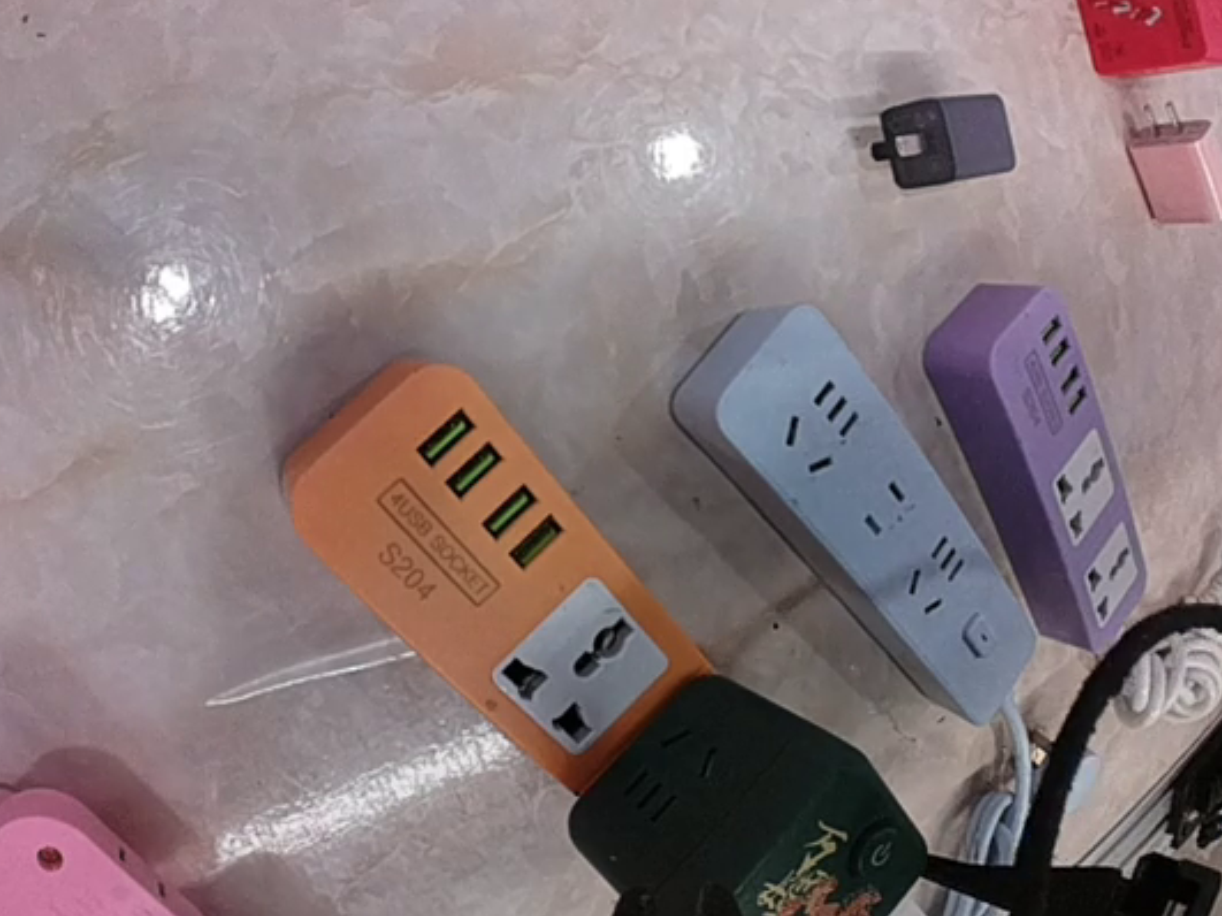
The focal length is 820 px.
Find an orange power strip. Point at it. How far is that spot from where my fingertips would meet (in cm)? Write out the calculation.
Where the fingertips would meet: at (675, 914), depth ≈ 9.4 cm
Orange power strip: at (419, 493), depth ≈ 16.4 cm
Ahead = object depth − fingertip depth = 16.4 − 9.4 = 7.0 cm
Right of the fingertips ≈ -5.2 cm
Down from the fingertips ≈ -5.5 cm
Distance = √(ahead² + right² + down²) = √(7.0² + (-5.2)² + (-5.5)²) = 10.3 cm
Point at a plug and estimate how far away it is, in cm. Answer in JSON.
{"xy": [778, 401], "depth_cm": 20.8}
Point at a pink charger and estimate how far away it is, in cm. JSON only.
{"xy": [1177, 155], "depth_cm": 29.2}
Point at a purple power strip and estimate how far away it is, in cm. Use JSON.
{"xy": [1009, 371], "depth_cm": 24.6}
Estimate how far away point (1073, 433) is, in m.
0.271
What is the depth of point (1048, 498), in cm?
26.9
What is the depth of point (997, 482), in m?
0.280
